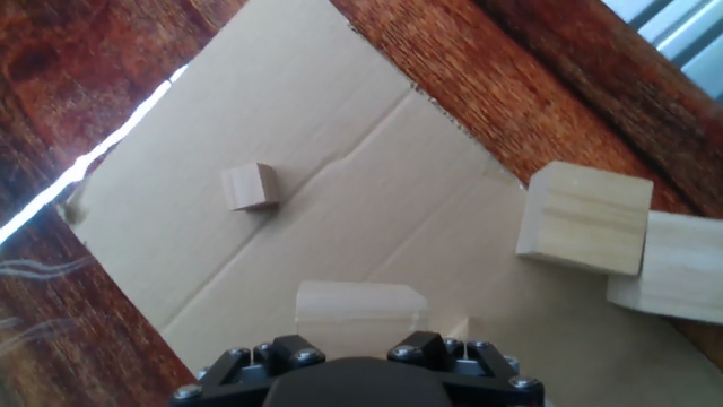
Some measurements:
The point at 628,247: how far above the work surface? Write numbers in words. Six centimetres.
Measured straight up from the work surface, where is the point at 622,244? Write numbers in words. Six centimetres.
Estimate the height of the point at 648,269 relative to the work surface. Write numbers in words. Six centimetres.
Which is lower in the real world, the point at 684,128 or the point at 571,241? The point at 684,128.
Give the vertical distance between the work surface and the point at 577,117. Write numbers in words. Zero centimetres.
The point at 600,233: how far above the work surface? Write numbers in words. Six centimetres.
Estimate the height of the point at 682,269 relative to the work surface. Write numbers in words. Six centimetres.
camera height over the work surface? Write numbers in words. Thirty-nine centimetres.
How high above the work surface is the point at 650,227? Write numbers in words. Six centimetres.
